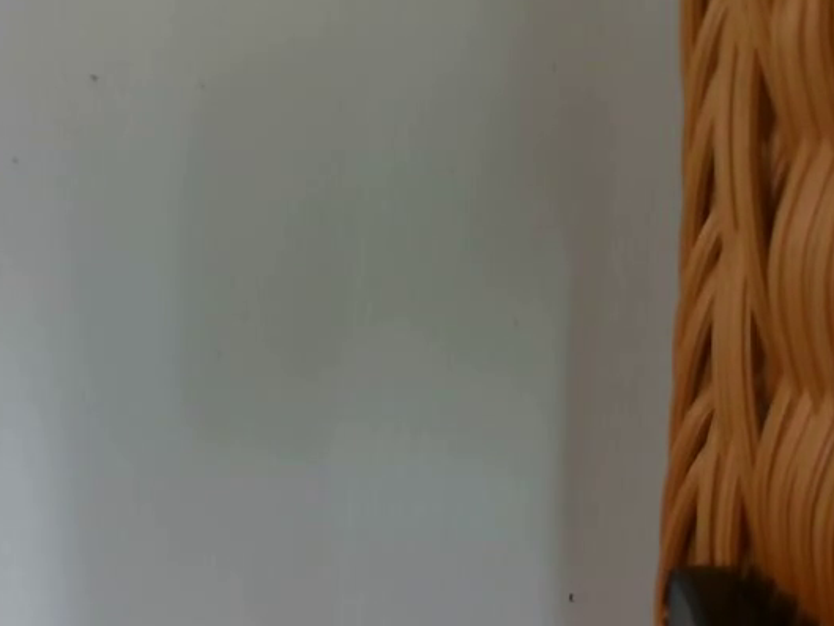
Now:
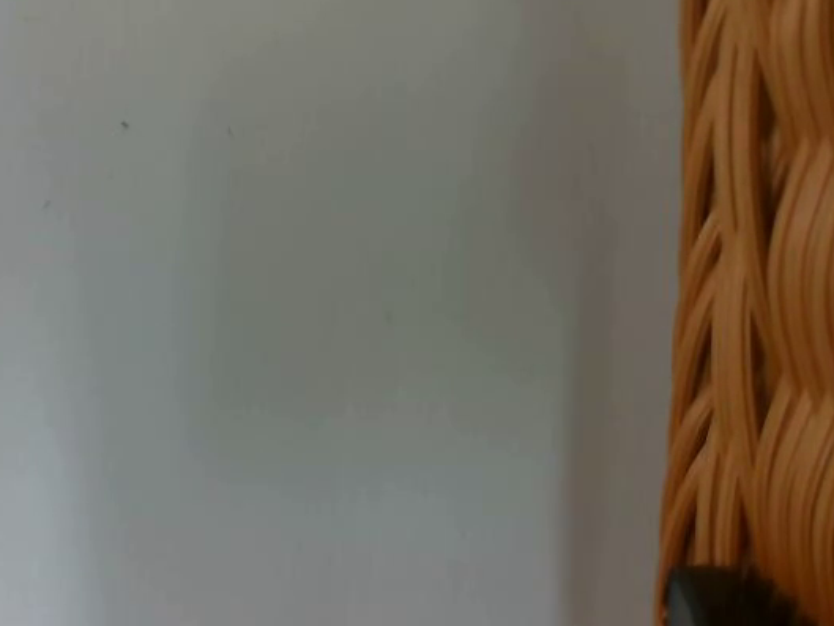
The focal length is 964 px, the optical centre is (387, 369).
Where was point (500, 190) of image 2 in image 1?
[482, 145]
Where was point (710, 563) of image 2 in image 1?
on the gripper
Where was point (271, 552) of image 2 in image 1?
[252, 517]
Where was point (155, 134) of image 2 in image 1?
[124, 88]
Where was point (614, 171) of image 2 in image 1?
[597, 126]
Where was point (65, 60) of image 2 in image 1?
[29, 10]
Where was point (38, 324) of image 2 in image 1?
[7, 284]
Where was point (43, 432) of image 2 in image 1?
[15, 396]
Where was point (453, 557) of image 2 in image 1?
[436, 520]
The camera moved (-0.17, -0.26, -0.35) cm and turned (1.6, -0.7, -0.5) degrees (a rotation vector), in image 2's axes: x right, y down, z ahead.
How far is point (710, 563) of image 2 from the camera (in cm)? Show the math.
In image 1: it moves with the camera, so can't triangulate
Depth ≈ 14.4 cm
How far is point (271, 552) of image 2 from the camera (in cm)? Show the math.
In image 1: (252, 517)
Lens distortion: small
Without the rotation = (252, 517) rotated by (-1.6, 0.7, 0.5) degrees = (262, 543)
Parallax in x = 262 - 271 = -9 px, too small to triangulate
Depth ≈ 20.9 cm
